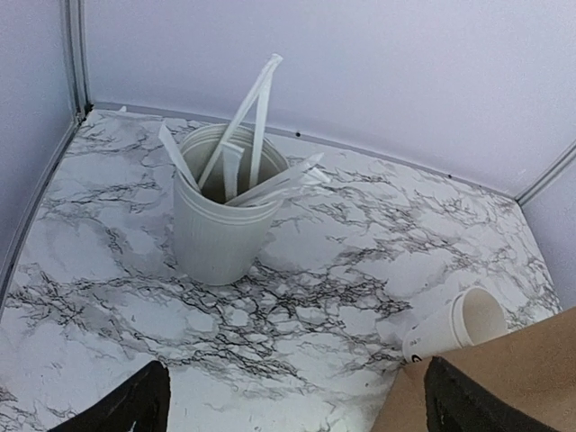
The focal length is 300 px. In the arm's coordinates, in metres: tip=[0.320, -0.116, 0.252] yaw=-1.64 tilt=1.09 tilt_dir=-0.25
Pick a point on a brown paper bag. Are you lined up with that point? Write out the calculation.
Brown paper bag: pixel (526, 366)
Spot straight below the gripper: (223, 400)
Error right in the image ≈ 0.202 m
Error up in the image ≈ -0.004 m
Image right, in the arm's axes = (cos(yaw), sin(yaw)) = (cos(-1.64), sin(-1.64)) = (-0.069, -0.998)
Image up, in the arm's axes = (-sin(yaw), cos(yaw)) = (0.998, -0.069)
Move = error right · image right + error up · image up = 0.202 · (-0.069, -0.998) + (-0.004) · (0.998, -0.069) = (-0.018, -0.201) m
Target = tip + move = (0.320, -0.116) + (-0.018, -0.201) = (0.302, -0.317) m
Distance to move = √((-0.018)² + (-0.201)²) = 0.202 m
Lined up (within 0.02 m)? 0.202 ≥ 0.02, so no
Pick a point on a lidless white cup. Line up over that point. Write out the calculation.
Lidless white cup: pixel (472, 319)
Spot straight below the gripper: (223, 400)
Error right in the image ≈ 0.283 m
Error up in the image ≈ 0.077 m
Image right, in the arm's axes = (cos(yaw), sin(yaw)) = (cos(-1.64), sin(-1.64)) = (-0.069, -0.998)
Image up, in the arm's axes = (-sin(yaw), cos(yaw)) = (0.998, -0.069)
Move = error right · image right + error up · image up = 0.283 · (-0.069, -0.998) + 0.077 · (0.998, -0.069) = (0.057, -0.288) m
Target = tip + move = (0.320, -0.116) + (0.057, -0.288) = (0.377, -0.404) m
Distance to move = √(0.057² + (-0.288)²) = 0.294 m
Lined up already (within 0.02 m)? 0.294 ≥ 0.02, so no
